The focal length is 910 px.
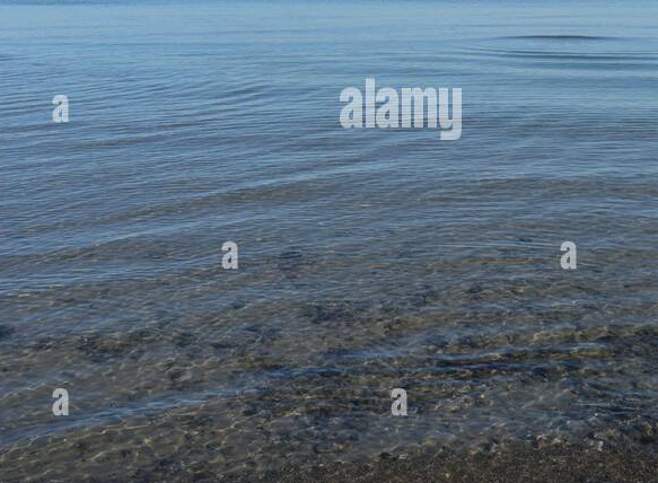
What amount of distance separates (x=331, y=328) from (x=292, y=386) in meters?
1.63

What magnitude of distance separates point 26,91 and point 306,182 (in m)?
18.4

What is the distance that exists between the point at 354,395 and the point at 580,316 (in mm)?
3515

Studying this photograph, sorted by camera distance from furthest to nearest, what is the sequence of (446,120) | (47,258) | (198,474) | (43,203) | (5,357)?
(446,120) > (43,203) > (47,258) > (5,357) > (198,474)

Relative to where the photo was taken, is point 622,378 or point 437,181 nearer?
point 622,378

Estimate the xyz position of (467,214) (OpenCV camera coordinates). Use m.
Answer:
(2.51, -0.48, 16.34)

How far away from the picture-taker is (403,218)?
16.2m

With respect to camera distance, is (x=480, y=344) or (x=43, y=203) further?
(x=43, y=203)

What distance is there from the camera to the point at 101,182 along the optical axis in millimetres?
19111

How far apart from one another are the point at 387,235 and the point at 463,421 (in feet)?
21.1

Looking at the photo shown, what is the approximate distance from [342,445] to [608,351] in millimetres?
3631

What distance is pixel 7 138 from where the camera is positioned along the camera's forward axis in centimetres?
2402

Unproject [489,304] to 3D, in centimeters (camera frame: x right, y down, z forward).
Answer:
(214, 83, 1213)

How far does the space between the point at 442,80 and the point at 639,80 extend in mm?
7970

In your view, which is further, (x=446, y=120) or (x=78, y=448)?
(x=446, y=120)

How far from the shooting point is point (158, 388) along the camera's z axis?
1003 cm

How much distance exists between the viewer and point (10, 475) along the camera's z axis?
8.49m

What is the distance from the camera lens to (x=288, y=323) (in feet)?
38.4

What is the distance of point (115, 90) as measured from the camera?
111ft

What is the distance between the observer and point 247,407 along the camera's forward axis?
9.53m

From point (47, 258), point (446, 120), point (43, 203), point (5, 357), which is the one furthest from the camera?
point (446, 120)

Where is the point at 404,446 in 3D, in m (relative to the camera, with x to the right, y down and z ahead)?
(0.72, 1.89, 8.65)

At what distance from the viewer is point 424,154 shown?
21582 millimetres
